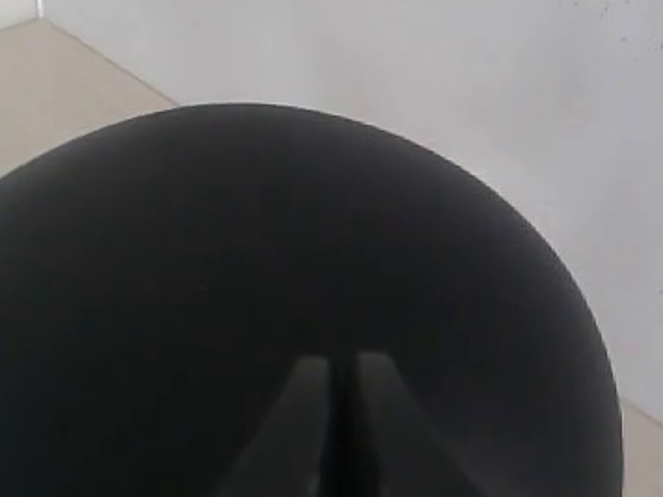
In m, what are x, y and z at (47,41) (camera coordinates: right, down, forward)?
(-0.325, -0.237, 1.046)

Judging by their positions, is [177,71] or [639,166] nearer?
[639,166]

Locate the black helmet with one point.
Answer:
(222, 308)

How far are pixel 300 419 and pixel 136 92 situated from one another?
3.045 ft

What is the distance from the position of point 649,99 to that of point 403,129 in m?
0.22

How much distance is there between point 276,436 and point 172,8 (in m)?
0.83

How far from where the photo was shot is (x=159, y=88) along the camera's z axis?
0.96 m

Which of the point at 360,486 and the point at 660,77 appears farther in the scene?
the point at 660,77

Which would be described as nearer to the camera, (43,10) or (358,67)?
(358,67)

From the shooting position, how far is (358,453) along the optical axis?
0.319 feet

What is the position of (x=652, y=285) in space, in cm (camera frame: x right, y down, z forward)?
(22.5, 2.6, 64.7)

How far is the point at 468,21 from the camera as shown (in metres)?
0.64

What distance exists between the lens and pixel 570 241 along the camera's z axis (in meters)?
0.68

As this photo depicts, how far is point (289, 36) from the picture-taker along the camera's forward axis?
2.554 feet

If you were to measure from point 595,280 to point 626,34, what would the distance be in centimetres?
19.5

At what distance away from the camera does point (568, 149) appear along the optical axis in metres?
0.64

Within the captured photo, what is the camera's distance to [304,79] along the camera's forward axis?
0.79 metres

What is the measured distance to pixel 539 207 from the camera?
0.68m
